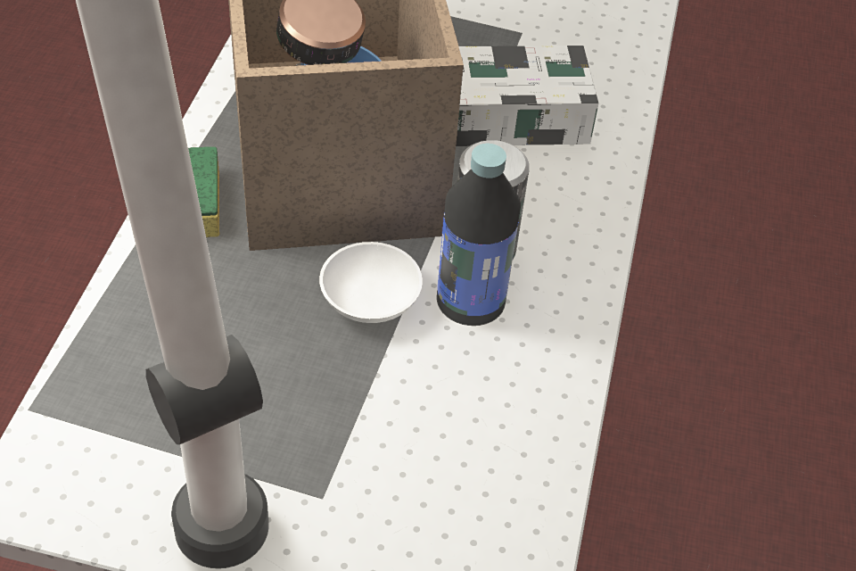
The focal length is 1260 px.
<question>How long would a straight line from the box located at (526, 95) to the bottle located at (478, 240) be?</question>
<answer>0.28 meters</answer>
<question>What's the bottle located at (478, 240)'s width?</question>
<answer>0.06 meters</answer>
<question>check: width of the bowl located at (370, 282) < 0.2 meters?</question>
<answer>Yes</answer>
